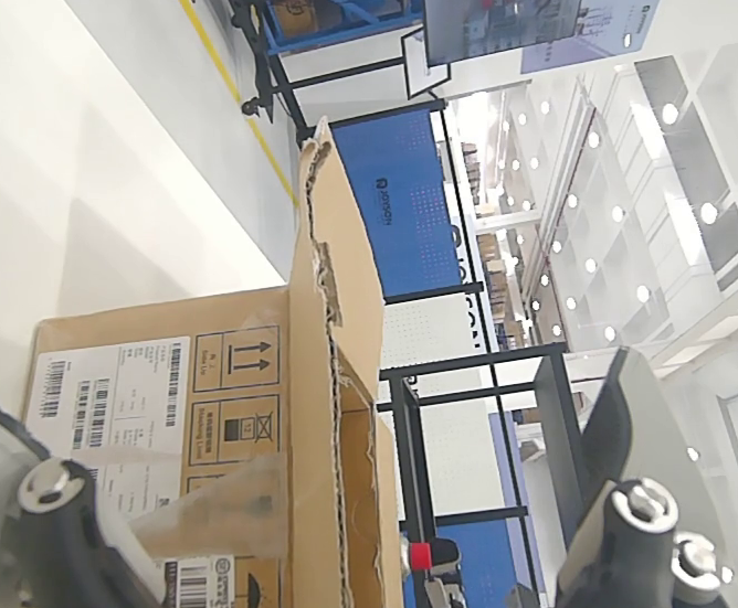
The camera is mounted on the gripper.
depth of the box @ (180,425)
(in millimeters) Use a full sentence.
Relative to the camera, the box @ (180,425) sits at a depth of 258 millimeters.

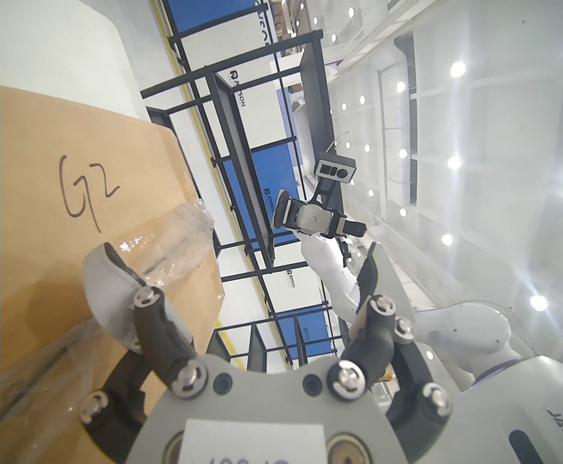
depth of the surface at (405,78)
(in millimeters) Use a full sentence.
Relative to the camera, the surface at (405,78) sits at a depth of 3785 millimeters.

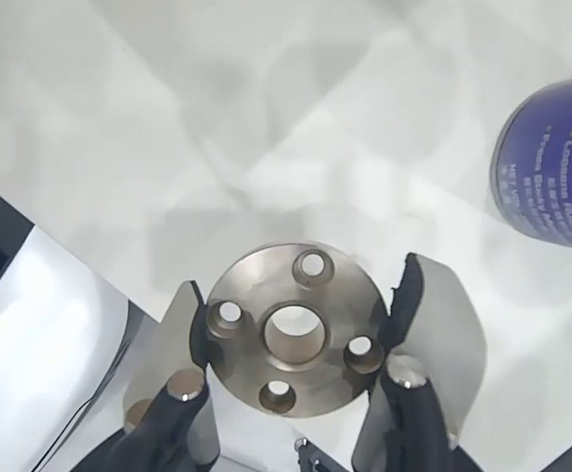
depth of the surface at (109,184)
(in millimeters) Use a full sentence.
Relative to the camera, the surface at (109,184) sits at a depth of 161 millimeters.

